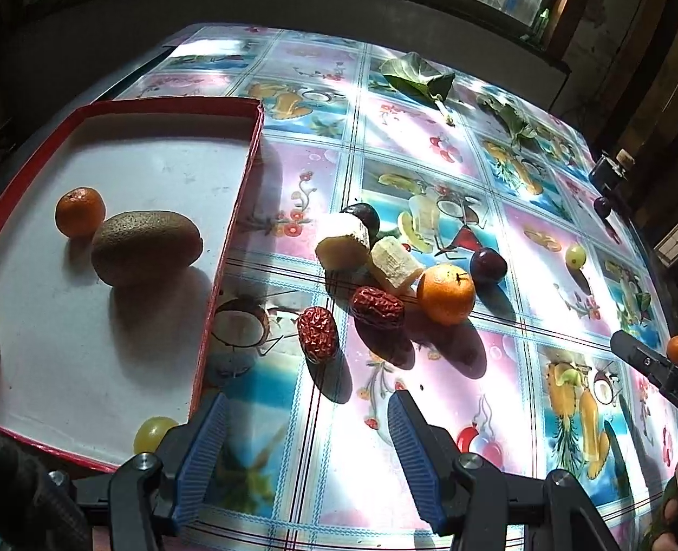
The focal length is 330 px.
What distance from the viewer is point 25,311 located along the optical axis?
0.453ft

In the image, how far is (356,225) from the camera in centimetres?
19.2

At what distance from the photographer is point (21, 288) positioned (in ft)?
0.475

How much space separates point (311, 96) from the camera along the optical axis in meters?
0.342

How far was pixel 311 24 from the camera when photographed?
996 millimetres

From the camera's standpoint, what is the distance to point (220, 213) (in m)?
0.211

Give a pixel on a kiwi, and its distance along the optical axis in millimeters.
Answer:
(147, 248), 143 millimeters

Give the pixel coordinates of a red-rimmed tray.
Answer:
(229, 212)

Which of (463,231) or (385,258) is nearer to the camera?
(385,258)

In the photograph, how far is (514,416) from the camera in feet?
0.567

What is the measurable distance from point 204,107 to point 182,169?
0.247ft

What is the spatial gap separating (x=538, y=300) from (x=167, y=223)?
0.863ft

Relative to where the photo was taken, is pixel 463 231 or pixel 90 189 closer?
pixel 90 189

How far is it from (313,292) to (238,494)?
118 millimetres

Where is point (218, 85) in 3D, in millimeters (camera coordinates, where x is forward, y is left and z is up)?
(331, 135, 229)

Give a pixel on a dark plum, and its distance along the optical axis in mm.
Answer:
(489, 264), 212 mm

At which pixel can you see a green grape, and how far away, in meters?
(153,432), 0.111 meters

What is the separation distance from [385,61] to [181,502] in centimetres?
56.5

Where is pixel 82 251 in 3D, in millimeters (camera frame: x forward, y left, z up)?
(171, 166, 20)

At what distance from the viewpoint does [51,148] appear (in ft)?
0.665

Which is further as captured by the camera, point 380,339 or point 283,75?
point 283,75
